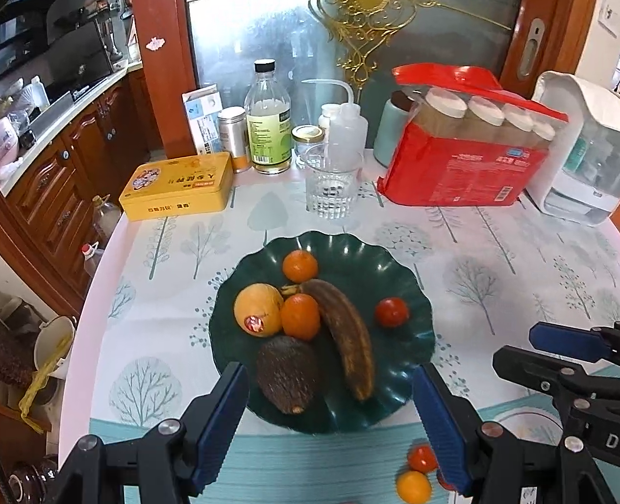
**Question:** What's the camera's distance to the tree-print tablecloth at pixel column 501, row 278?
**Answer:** About 37.7 centimeters.

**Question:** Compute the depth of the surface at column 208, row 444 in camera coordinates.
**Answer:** About 7.0 centimeters.

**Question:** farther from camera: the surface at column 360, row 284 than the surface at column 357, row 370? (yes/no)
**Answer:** Yes.

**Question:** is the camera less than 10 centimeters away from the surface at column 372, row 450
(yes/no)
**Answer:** No.

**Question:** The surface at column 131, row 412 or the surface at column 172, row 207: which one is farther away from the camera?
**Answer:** The surface at column 172, row 207.

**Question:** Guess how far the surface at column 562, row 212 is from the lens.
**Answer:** About 47.3 centimeters.

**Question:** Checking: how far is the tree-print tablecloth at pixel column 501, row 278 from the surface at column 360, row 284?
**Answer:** About 21.8 centimeters.

